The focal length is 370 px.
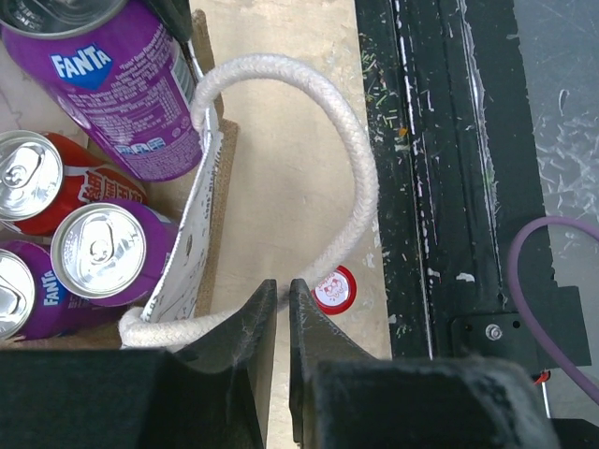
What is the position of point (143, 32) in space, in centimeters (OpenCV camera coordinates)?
(-6.4, -7.8, 14.3)

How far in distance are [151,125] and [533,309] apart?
1.066 ft

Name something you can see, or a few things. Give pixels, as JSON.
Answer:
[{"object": "rope handle", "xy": [363, 196]}]

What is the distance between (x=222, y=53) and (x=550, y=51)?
0.311 meters

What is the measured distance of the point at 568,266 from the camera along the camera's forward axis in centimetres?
31.6

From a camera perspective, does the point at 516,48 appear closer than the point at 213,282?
No

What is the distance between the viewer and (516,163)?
326 mm

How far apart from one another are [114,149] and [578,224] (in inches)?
14.59

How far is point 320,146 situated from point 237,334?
266mm

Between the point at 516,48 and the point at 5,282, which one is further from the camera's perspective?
the point at 516,48

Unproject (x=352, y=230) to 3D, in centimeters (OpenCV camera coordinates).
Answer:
(2.0, 0.1, 15.2)

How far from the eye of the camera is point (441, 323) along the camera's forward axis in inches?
12.28

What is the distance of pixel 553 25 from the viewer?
343mm

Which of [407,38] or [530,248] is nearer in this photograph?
[530,248]

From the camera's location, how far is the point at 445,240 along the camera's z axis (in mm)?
321

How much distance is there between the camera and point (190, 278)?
7.64 inches

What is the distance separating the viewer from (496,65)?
33.8 cm

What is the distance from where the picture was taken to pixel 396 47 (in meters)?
0.357
